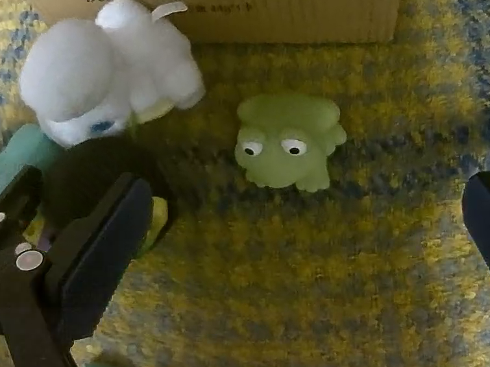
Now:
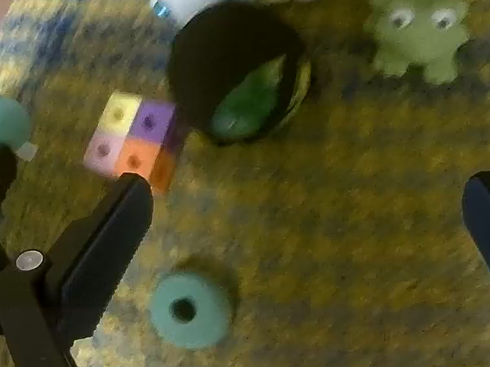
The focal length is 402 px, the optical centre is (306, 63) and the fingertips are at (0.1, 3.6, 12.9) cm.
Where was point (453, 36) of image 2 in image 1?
[312, 157]
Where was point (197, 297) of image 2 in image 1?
out of view
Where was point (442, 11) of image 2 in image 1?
[293, 138]
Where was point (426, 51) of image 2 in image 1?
[286, 173]
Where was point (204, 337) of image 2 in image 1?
out of view
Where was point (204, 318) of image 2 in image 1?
out of view
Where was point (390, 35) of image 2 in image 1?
[245, 162]
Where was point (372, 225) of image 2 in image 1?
[248, 330]
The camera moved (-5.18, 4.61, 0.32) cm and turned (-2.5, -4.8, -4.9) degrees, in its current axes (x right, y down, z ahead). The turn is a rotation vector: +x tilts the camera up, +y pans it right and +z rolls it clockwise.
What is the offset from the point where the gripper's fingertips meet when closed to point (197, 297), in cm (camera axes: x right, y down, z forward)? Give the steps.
In image 1: out of view, so can't triangulate
Estimated depth ≈ 13.5 cm
Right of the camera ≈ -4.3 cm
Down from the camera ≈ 9.2 cm
From the fingertips = (right, down, depth) − fingertips = (-4.3, 9.2, 13.5) − (0.1, 3.6, 12.9) = (-4.4, 5.6, 0.6) cm
Between the fingers? no
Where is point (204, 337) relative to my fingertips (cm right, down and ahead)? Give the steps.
In image 1: out of view, so can't triangulate
Estimated depth ≈ 12.6 cm
Right of the camera ≈ -4.0 cm
Down from the camera ≈ 10.6 cm
From the fingertips = (right, down, depth) − fingertips = (-4.0, 10.6, 12.6) − (0.1, 3.6, 12.9) = (-4.1, 7.0, -0.3) cm
Between the fingers? no
